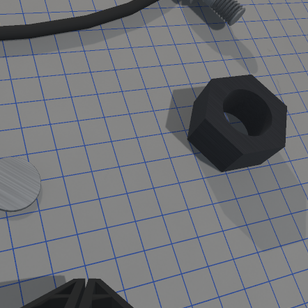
Find the depth of the coin at pixel 11,184. Round it. Answer in a sentence.

Relative to the camera, the coin at pixel 11,184 sits at a depth of 16 centimeters.

Estimate the distance from the camera to the bolt at pixel 216,3. Round it. Answer in a sentence.

The distance from the camera to the bolt at pixel 216,3 is 23 centimeters.

Where along the depth axis is the nut at pixel 249,110, counting from the camera? Round it. Answer in a sentence.

The distance from the camera to the nut at pixel 249,110 is 20 centimeters.

Estimate the camera's range to the spot at 171,80. Round it. Answer in a sentence.

From the viewpoint of this photo, the spot at 171,80 is 21 centimeters away.

From the camera, how far is the spot at 51,234? Round it. Answer in a sentence.

The camera is separated from the spot at 51,234 by 16 centimeters.

